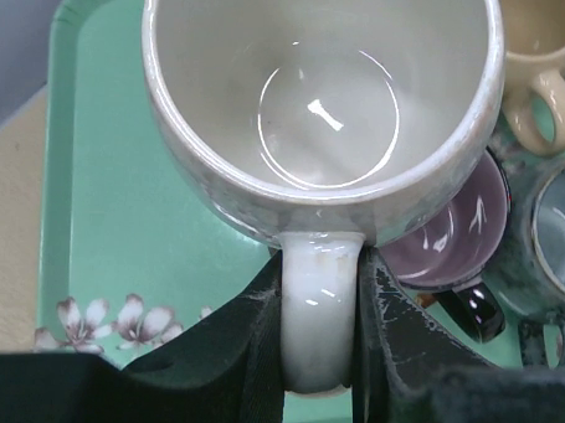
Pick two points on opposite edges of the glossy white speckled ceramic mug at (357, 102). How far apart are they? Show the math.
Actual size ≈ 7.5 cm
Opposite edges: (192, 184), (501, 32)
Size in the image = √((501 − 192)² + (184 − 32)²) = 344 px
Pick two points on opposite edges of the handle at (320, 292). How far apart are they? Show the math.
Actual size ≈ 3.3 cm
Opposite edges: (319, 393), (322, 234)
Size in the image = √((322 − 319)² + (393 − 234)²) = 159 px
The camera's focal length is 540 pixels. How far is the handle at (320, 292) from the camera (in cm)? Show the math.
Depth = focal length × actual size ÷ size in the image = 540 × 3.3 ÷ 159 = 11.2 cm
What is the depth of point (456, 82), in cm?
14.0
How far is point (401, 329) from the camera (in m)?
0.090
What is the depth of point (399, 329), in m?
0.090
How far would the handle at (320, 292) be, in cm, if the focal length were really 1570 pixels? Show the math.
Depth = focal length × actual size ÷ size in the image = 1570 × 3.3 ÷ 159 = 32.6 cm
